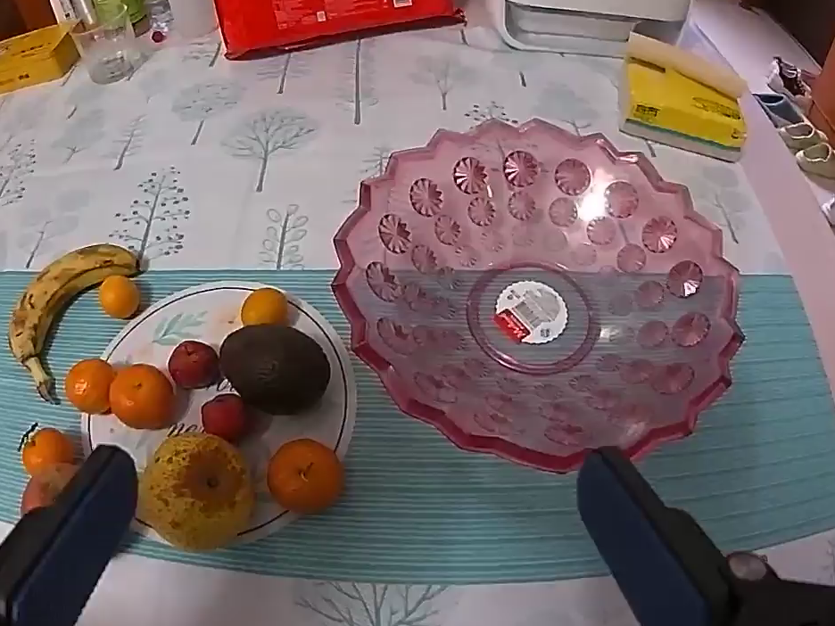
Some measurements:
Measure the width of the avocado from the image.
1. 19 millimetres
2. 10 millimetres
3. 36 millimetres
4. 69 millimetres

4. 69 millimetres

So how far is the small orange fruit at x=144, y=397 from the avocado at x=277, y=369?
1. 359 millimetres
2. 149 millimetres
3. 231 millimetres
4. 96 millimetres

4. 96 millimetres

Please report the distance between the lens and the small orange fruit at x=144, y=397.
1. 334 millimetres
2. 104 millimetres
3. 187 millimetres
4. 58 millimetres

1. 334 millimetres

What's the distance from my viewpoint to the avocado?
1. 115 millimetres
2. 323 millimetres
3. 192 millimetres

2. 323 millimetres

